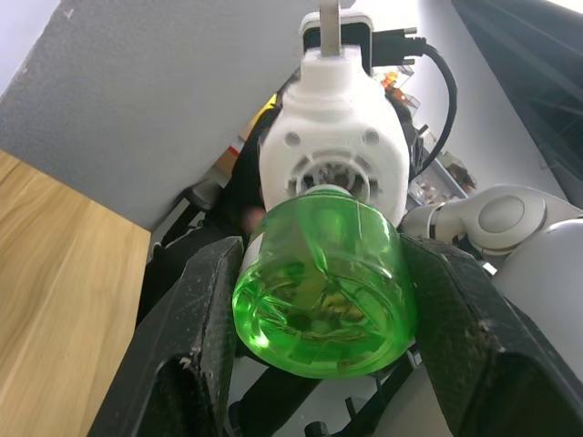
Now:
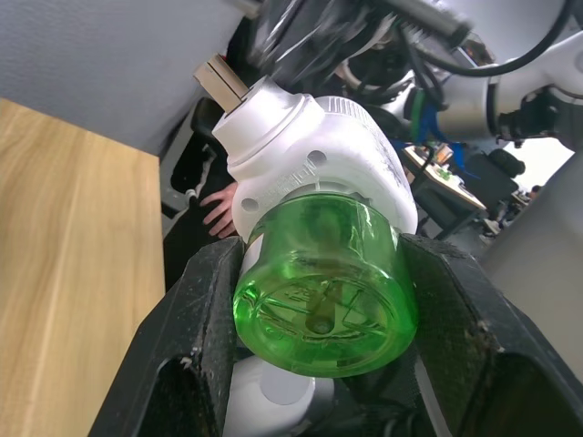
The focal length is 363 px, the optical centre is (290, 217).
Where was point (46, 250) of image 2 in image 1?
[26, 306]
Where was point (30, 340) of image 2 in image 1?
out of view
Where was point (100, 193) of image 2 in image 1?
[90, 259]
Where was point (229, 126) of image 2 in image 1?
moved
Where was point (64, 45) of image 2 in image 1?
[90, 123]
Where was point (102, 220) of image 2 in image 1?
[85, 285]
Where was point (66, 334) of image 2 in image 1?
[22, 393]
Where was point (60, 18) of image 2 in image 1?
[93, 103]
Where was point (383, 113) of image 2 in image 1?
hidden
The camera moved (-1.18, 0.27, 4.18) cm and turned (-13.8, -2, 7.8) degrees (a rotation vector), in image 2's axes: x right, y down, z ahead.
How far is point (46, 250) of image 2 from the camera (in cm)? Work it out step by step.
Match in image 1: (26, 306)
Lens distortion: small
Without the rotation = (26, 306) rotated by (13.8, 2, -7.8) degrees = (62, 248)
Parallax in x = 62 - 46 = 16 px
Pixels from centre = 62 - 290 = -228 px
Depth = (focal length * move right - pixels from centre * move ahead) / parallax = (363 * (-1.18) - (-228) * 4.18) / 16 = (-428.34 - (-953.04)) / 16 = 524.7 / 16 = 32.8 cm
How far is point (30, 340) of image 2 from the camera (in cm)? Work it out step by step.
Match in image 1: out of view, so can't triangulate
Estimated depth: about 26.6 cm
